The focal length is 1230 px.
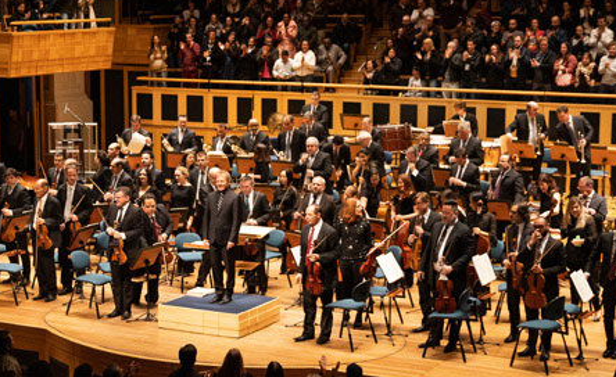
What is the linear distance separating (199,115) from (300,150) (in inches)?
196

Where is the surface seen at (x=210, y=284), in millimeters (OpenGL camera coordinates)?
(-1364, -1344, -17065)

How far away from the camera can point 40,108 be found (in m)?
26.2

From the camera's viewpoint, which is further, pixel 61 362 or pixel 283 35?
pixel 283 35

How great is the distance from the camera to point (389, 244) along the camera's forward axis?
15145mm

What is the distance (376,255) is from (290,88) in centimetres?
999

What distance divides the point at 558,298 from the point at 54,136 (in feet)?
51.1

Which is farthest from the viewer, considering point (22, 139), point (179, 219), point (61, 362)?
point (22, 139)

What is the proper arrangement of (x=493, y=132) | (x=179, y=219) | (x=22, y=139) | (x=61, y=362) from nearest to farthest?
(x=61, y=362)
(x=179, y=219)
(x=493, y=132)
(x=22, y=139)

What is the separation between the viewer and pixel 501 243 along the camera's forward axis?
1534 centimetres

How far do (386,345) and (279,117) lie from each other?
9.40m

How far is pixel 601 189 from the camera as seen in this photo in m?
19.8

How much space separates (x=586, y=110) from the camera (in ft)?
68.9

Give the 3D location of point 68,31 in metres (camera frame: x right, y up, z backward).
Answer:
(-4.54, 2.99, -23.10)

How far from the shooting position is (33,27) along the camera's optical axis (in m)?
22.7

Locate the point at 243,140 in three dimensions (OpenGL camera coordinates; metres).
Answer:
(-1.07, 0.79, -20.19)

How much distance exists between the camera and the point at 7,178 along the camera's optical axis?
53.6 ft

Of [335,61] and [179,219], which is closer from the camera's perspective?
[179,219]

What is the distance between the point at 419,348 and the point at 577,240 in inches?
85.5

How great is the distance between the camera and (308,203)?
15875 millimetres

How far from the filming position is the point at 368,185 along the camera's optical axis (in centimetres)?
1690

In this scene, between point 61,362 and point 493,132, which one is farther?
point 493,132

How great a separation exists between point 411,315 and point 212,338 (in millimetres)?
2610
